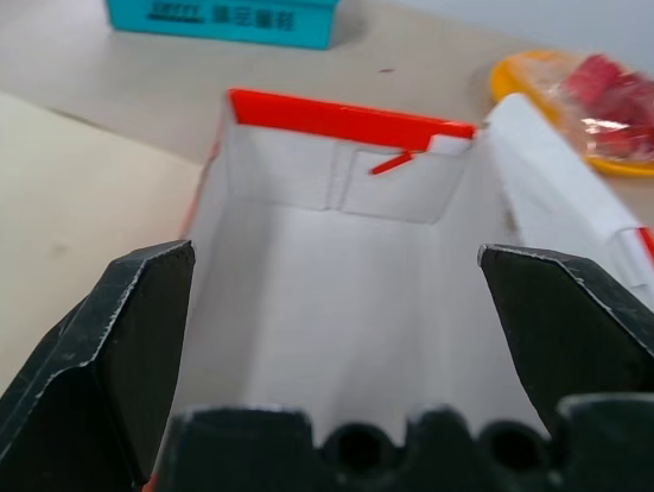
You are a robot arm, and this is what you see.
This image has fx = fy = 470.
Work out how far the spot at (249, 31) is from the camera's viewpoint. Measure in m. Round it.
0.45 m.
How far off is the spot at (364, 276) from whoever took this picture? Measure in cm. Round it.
28 cm.
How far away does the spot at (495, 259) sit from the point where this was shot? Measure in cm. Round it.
10 cm.
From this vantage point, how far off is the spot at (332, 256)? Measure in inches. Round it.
11 in.
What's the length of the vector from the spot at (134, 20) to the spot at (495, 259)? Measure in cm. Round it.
46 cm.
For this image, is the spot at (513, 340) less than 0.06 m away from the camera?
No.
